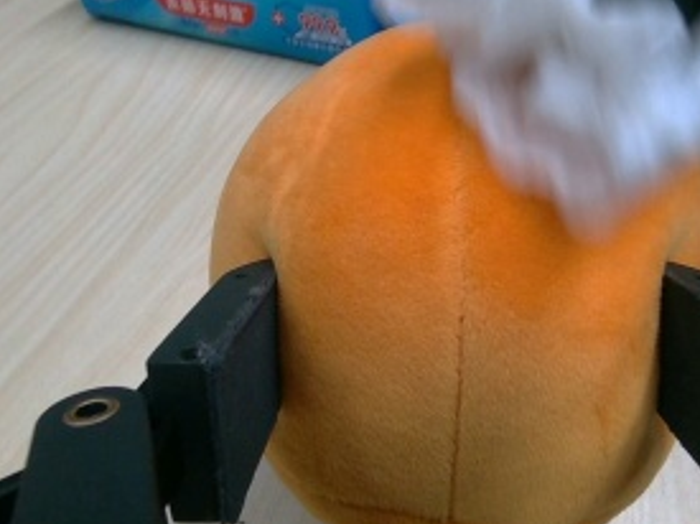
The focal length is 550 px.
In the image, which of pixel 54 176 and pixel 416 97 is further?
pixel 54 176

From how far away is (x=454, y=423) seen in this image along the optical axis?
0.233ft

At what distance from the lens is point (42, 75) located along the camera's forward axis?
0.315 m

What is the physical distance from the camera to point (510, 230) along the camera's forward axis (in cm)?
7.5

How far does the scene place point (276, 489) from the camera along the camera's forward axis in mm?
163

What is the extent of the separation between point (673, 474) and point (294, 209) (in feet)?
0.466

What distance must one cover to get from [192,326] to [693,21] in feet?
0.286

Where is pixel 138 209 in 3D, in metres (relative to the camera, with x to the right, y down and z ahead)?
(-0.087, -0.022, 0.242)

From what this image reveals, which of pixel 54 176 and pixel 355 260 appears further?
pixel 54 176

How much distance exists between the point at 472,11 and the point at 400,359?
0.050 m

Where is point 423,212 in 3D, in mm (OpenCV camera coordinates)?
(11, -7, 77)

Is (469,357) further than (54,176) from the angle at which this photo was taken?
No

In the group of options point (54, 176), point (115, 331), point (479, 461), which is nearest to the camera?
point (479, 461)

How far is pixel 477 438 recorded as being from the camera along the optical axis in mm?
70

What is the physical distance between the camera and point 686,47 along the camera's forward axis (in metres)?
0.079

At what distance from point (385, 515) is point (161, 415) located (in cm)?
3.3

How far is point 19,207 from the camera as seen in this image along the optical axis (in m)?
0.249

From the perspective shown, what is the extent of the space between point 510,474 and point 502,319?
0.020 meters

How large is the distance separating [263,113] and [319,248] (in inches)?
8.40

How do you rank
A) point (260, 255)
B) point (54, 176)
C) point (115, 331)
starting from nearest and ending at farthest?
point (260, 255) < point (115, 331) < point (54, 176)

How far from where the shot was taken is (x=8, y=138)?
0.281 metres

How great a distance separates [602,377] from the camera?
0.071 m

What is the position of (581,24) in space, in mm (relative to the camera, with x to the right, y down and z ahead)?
(32, -33, 72)
